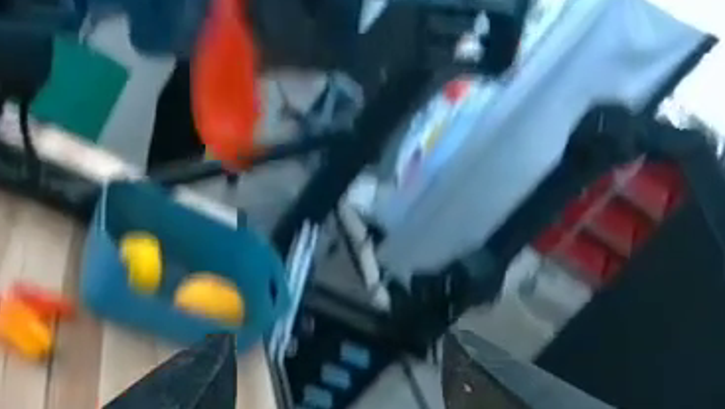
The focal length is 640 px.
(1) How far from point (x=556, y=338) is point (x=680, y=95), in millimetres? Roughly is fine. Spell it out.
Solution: One thousand two hundred forty-eight millimetres.
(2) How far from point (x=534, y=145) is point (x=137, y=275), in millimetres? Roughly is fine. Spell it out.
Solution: Two thousand five hundred six millimetres.
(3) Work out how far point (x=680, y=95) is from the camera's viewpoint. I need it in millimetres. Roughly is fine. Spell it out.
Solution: Two thousand eight hundred forty-four millimetres.
